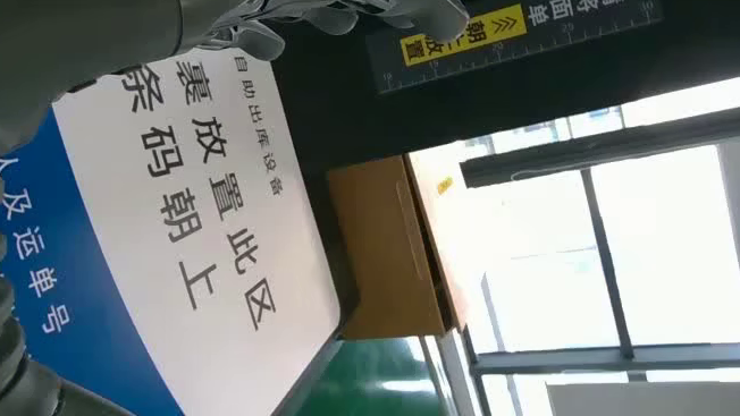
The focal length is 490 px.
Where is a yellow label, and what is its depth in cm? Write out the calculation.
Position in the image: (496, 25)
Opposite edges: (403, 52), (523, 18)
Size in pixels = √((523 − 403)² + (52 − 18)²) = 125 px
Actual size ≈ 8.9 cm
Distance from the camera = focal length × actual size / size in pixels = 490 × 8.9 / 125 = 34.9 cm
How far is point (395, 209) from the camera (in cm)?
45.5
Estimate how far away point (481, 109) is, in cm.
36.6
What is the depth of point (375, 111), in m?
0.397
